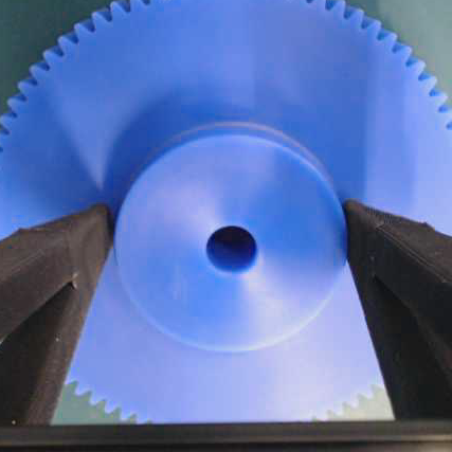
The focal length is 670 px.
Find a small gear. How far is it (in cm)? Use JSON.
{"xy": [229, 155], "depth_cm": 16.2}
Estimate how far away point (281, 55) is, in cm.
16.5
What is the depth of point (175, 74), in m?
0.165
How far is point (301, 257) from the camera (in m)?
0.170
